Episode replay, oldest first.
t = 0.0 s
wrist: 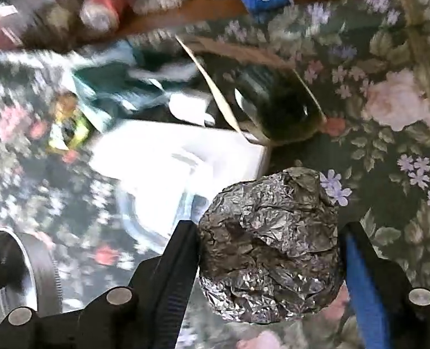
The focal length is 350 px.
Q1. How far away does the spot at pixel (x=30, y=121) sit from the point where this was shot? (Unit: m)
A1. Roughly 0.398 metres.

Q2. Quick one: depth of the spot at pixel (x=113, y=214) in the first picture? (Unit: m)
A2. Roughly 0.287 metres.

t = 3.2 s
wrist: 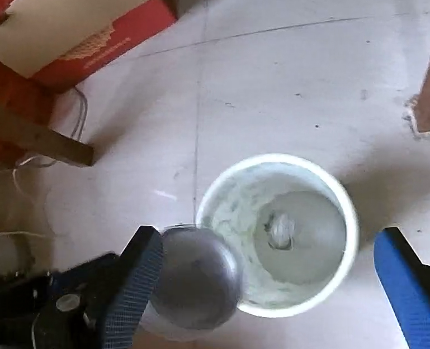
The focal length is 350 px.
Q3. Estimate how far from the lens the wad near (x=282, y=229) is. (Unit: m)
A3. Roughly 0.511 metres.

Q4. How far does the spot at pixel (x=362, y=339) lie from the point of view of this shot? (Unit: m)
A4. Roughly 0.449 metres.

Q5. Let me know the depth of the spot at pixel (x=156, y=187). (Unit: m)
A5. Roughly 0.641 metres.

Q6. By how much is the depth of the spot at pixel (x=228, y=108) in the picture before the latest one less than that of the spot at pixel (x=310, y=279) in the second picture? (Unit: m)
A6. 0.252 metres.

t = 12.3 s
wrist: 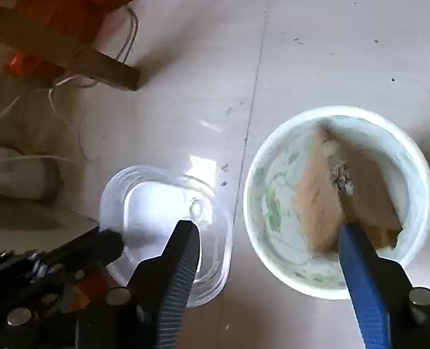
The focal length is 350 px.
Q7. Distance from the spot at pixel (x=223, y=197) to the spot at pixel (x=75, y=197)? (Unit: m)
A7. Roughly 0.372 metres.

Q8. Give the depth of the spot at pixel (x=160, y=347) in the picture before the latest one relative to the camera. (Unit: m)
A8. Roughly 0.575 metres.

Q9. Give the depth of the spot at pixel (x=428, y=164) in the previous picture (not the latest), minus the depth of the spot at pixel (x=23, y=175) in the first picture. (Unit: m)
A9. 0.098 metres.

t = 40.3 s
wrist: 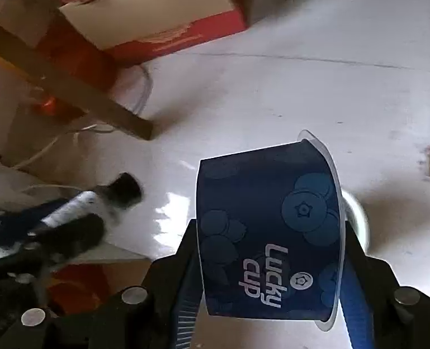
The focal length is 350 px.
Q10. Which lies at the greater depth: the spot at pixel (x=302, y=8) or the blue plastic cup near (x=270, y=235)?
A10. The spot at pixel (x=302, y=8).

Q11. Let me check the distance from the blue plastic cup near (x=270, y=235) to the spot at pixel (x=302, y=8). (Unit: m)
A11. Roughly 0.807 metres.

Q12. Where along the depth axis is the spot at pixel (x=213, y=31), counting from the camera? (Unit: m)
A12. Roughly 0.787 metres.

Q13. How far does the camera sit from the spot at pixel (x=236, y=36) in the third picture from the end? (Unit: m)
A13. Roughly 0.641 metres.

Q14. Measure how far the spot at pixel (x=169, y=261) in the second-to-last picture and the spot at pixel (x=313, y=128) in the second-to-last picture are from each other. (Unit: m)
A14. Roughly 0.270 metres.

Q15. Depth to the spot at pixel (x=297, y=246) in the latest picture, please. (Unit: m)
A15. Roughly 0.097 metres.

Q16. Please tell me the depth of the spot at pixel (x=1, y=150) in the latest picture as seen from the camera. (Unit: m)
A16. Roughly 0.934 metres.

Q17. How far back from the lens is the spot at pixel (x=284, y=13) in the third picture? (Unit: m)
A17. Roughly 0.522 metres.

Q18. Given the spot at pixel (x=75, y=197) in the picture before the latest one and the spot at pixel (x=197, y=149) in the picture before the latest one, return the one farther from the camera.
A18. The spot at pixel (x=75, y=197) in the picture before the latest one.

